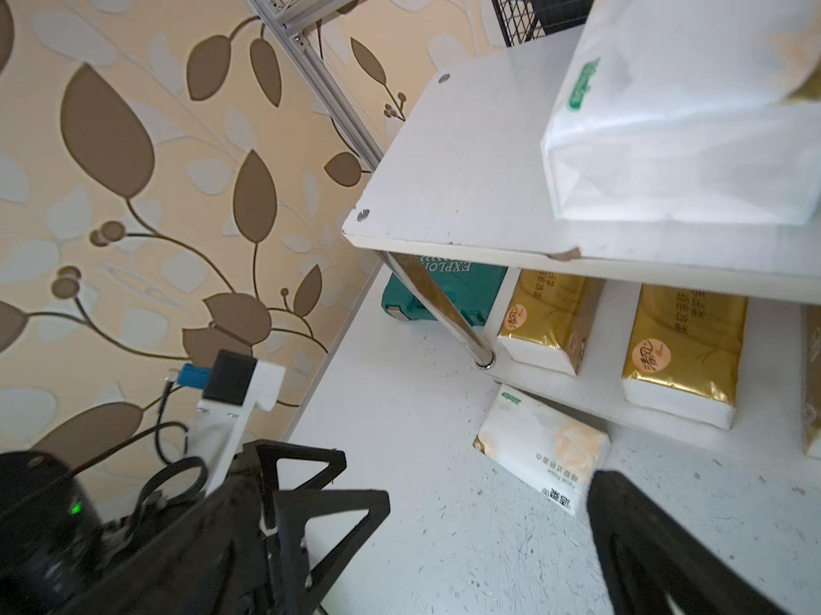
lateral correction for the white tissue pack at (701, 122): Right.
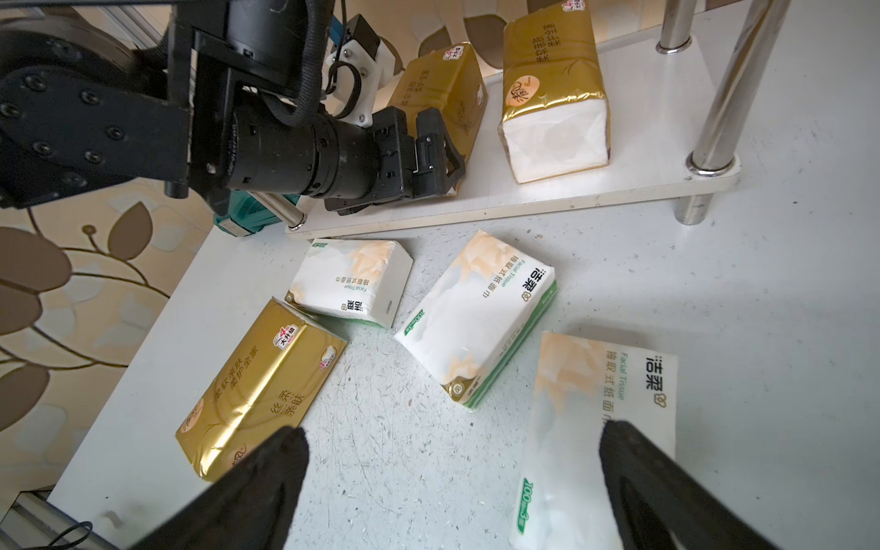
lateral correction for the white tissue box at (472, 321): Right.
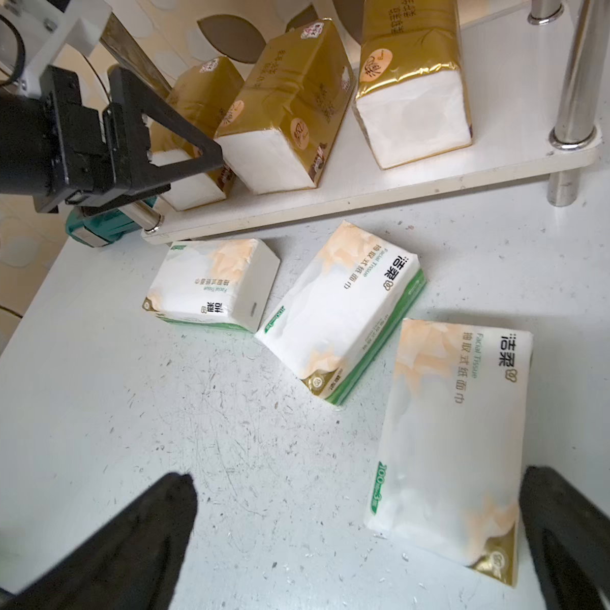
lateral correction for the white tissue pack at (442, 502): Right.
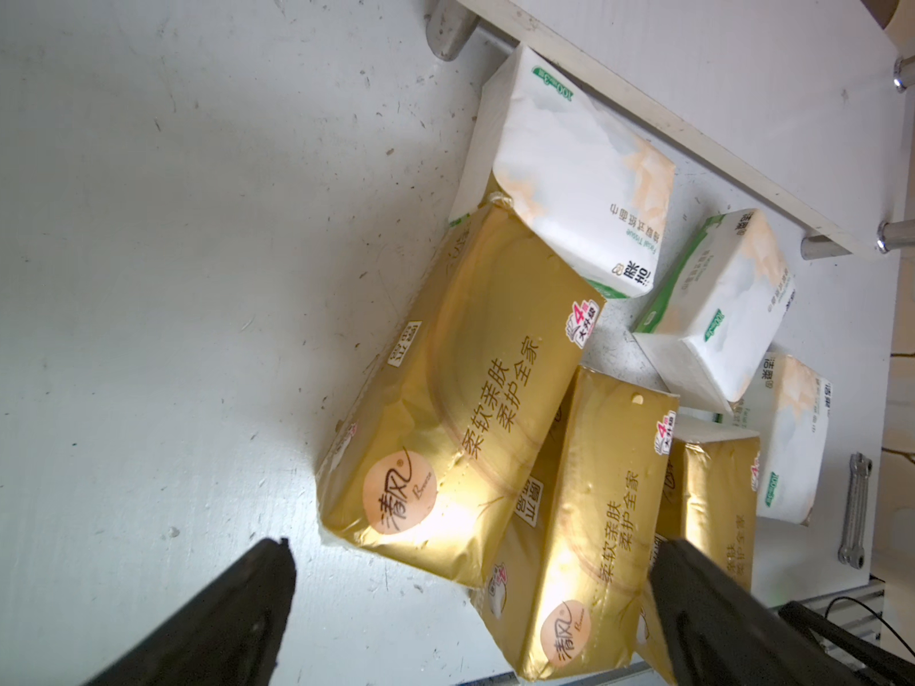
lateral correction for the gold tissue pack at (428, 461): Left.
